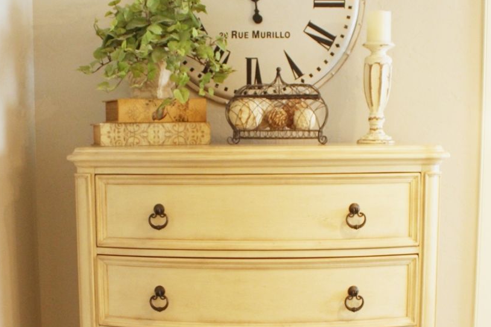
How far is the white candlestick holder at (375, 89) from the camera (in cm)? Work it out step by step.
Endpoints: (376, 46), (375, 144)
Actual size ≈ 27.6 cm
Apparent size = √((376 − 375)² + (144 − 46)²) = 98 px
Focal length ≈ 750 px
Depth = focal length × actual size ÷ apparent size = 750 × 27.6 ÷ 98 = 211.2 cm
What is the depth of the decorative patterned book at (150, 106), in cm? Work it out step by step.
Endpoints: (105, 110), (206, 109)
Actual size ≈ 29.2 cm
Apparent size = √((206 − 105)² + (110 − 109)²) = 101 px
Depth = focal length × actual size ÷ apparent size = 750 × 29.2 ÷ 101 = 216.8 cm
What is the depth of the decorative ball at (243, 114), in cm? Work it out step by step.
Endpoints: (228, 114), (263, 114)
Actual size ≈ 10.3 cm
Apparent size = 263 − 228 = 35 px
Depth = focal length × actual size ÷ apparent size = 750 × 10.3 ÷ 35 = 220.7 cm
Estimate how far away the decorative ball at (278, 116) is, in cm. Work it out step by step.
Endpoints: (264, 118), (291, 118)
Actual size ≈ 8.0 cm
Apparent size = 291 − 264 = 27 px
Depth = focal length × actual size ÷ apparent size = 750 × 8.0 ÷ 27 = 222.2 cm
